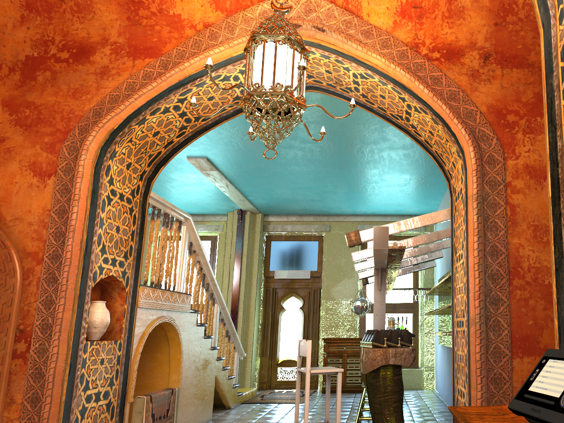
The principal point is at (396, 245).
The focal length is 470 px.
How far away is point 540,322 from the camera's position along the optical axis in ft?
14.0

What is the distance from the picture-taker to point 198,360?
717 cm

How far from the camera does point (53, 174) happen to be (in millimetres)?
4388

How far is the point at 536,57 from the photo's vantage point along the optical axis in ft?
15.6

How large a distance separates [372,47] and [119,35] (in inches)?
98.5

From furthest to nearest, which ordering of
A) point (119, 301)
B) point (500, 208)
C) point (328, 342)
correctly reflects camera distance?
point (328, 342), point (119, 301), point (500, 208)

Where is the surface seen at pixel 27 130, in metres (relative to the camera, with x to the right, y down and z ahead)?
(-3.51, -1.09, 4.46)

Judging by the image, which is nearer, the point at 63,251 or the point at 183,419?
the point at 63,251

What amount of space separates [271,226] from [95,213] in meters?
7.73

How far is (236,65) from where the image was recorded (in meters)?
4.89

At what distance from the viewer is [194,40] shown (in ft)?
15.2

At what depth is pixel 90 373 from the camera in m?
4.46

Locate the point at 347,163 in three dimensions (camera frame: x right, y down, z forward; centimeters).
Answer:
(-90, -148, 855)

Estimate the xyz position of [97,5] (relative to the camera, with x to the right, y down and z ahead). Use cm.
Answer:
(-295, -235, 459)

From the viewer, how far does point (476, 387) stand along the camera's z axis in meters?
4.10

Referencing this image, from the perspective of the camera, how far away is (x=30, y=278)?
4.22 meters

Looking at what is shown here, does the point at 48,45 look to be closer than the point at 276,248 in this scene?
Yes

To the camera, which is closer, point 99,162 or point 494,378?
point 494,378

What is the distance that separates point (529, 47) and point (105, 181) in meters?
4.44

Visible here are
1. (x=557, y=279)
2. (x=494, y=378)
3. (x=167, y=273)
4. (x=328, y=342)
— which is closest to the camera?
(x=557, y=279)

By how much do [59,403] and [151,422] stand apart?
5.54 ft

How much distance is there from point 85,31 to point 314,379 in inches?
356

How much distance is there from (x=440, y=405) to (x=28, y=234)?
23.7ft
